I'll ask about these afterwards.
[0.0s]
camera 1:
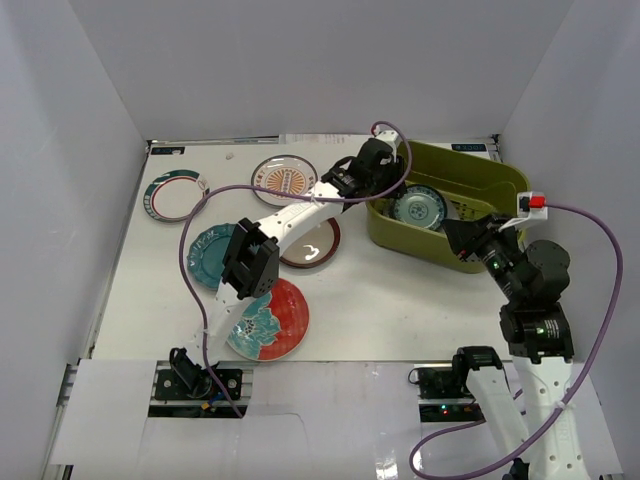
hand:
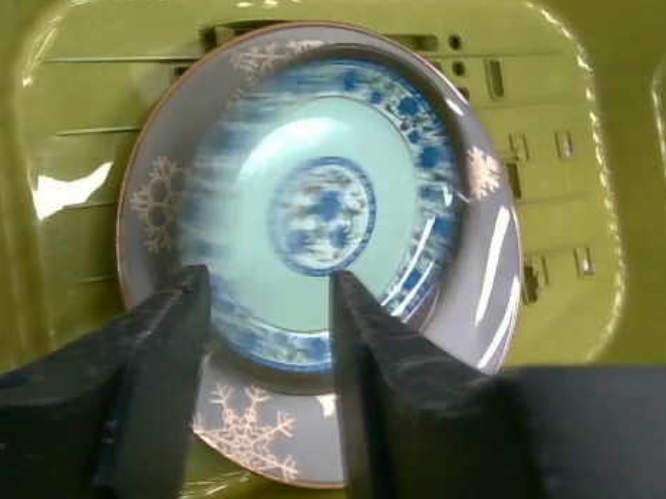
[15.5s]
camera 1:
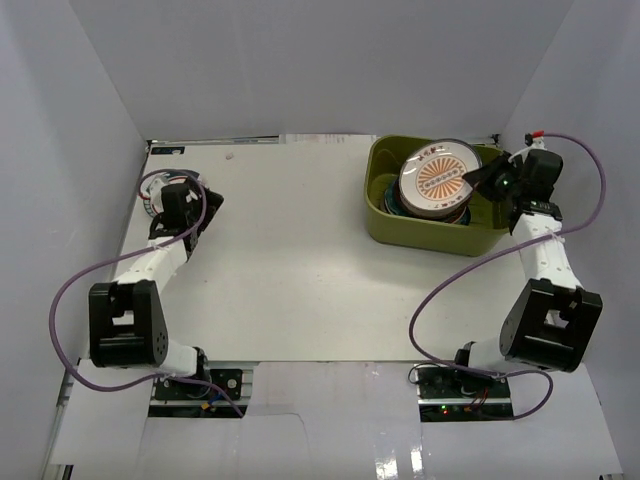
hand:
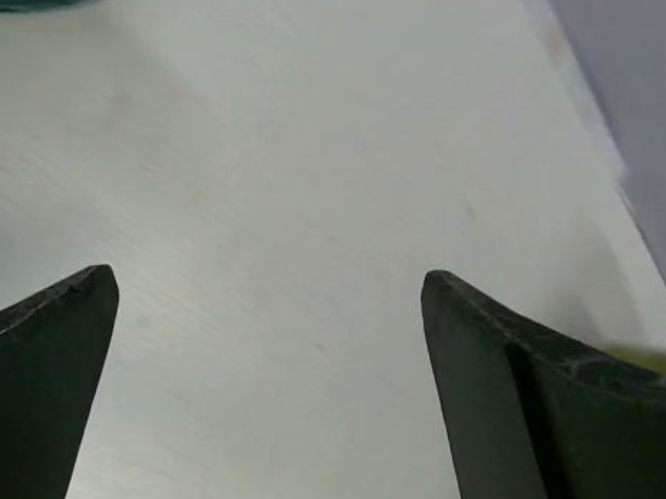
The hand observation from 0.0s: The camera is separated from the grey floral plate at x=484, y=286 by 31.1 cm.
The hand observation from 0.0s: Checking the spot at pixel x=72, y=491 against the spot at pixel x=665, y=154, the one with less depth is the spot at pixel x=72, y=491.
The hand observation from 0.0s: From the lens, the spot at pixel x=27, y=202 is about 21.6 cm away.
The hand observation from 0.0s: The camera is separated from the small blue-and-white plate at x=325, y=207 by 26.5 cm.
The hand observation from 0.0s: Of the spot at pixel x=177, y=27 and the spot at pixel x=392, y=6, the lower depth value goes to the spot at pixel x=177, y=27.
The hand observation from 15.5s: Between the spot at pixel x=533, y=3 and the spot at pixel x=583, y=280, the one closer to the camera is the spot at pixel x=533, y=3.
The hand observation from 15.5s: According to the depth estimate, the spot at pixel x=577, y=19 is 49.1 cm from the camera.
